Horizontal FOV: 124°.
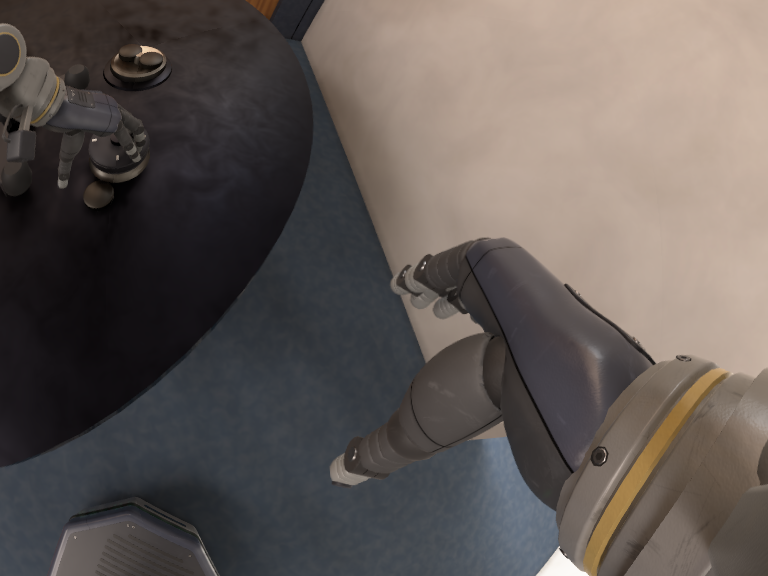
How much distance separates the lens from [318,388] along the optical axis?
1.30m

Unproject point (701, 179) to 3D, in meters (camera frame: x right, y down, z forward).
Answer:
(0.861, -0.294, 0.654)

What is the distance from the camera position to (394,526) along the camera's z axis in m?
1.22

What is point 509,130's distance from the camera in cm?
111.0

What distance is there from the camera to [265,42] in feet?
2.32

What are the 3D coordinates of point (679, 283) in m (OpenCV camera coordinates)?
(0.834, -0.013, 0.756)

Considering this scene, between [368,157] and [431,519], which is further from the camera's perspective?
[368,157]

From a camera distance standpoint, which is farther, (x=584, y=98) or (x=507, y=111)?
(x=507, y=111)

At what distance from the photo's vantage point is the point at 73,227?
354 millimetres

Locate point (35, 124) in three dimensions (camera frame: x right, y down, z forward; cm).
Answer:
(-37.1, -17.4, 21.6)

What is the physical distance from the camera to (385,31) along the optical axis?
1466 millimetres

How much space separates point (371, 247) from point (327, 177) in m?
0.43

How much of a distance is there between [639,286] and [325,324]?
1.15m

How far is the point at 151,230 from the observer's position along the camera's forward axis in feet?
1.39

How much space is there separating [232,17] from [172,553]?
1404mm

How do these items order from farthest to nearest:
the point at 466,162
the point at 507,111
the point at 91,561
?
1. the point at 466,162
2. the point at 507,111
3. the point at 91,561

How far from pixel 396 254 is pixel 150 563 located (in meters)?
1.55

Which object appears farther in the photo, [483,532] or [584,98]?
[483,532]

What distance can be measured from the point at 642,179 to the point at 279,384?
4.500ft

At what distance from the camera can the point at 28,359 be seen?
269 mm

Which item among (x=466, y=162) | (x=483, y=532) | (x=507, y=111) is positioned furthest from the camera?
(x=483, y=532)

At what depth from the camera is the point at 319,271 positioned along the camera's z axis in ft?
4.92

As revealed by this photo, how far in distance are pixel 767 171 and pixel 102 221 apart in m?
1.41
